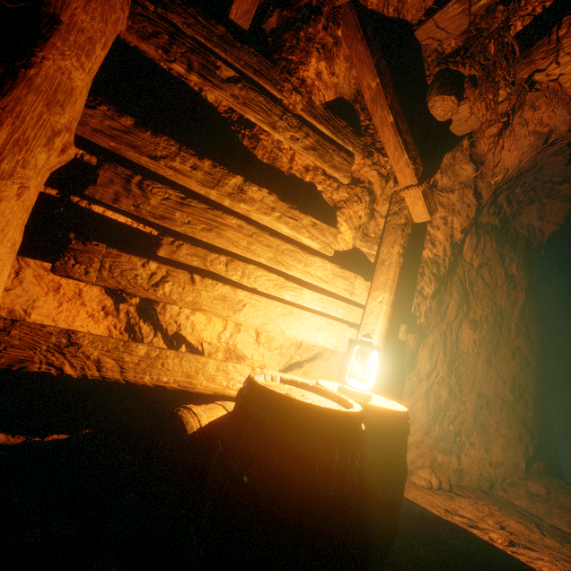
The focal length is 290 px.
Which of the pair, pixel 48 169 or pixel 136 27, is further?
pixel 136 27

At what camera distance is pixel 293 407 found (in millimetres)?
1196

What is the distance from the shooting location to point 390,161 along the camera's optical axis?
8.43 ft

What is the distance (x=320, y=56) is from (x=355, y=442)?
274 centimetres

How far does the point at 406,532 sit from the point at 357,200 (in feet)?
9.66

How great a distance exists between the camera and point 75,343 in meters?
1.63

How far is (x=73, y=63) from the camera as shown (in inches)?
55.6

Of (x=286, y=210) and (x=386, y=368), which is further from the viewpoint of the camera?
(x=386, y=368)

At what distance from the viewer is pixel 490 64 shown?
2.07 m

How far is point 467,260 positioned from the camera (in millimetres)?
4137

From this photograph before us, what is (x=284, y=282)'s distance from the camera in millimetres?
2330

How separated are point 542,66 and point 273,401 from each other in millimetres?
3020

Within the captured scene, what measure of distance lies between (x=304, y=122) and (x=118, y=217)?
67.0 inches

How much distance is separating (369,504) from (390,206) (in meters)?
2.40

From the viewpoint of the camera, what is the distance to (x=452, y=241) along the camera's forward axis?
359 cm

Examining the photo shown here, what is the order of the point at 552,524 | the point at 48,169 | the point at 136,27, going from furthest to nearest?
the point at 552,524
the point at 136,27
the point at 48,169

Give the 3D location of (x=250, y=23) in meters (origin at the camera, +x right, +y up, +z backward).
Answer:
(-0.27, 1.98, -2.18)

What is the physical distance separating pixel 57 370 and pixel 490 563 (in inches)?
135

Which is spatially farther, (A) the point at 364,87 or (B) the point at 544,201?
(B) the point at 544,201

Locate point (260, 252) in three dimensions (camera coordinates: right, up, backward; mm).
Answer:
(-190, 252, -2224)

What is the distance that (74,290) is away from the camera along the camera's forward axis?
2.10 m

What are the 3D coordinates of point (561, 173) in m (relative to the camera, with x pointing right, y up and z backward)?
(3.88, 1.57, -4.04)

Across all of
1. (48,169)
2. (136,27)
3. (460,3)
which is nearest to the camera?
(48,169)
